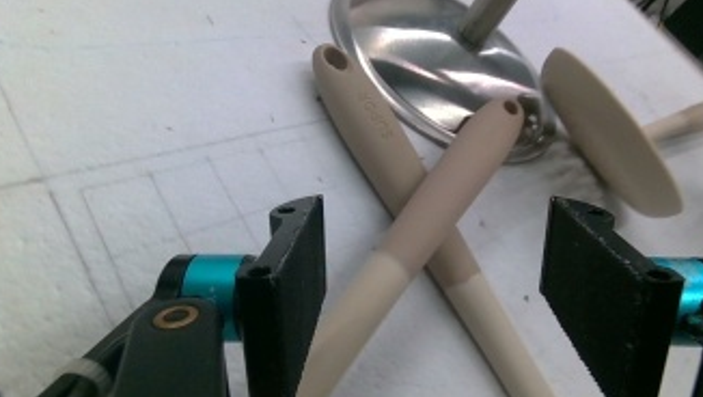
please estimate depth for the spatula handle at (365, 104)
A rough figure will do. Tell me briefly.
Depth: 19cm.
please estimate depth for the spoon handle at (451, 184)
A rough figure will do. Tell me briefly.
Depth: 17cm.
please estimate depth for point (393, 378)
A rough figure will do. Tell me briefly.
Depth: 14cm.
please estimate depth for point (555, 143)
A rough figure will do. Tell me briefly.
Depth: 27cm.
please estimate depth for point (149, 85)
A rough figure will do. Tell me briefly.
Depth: 17cm.
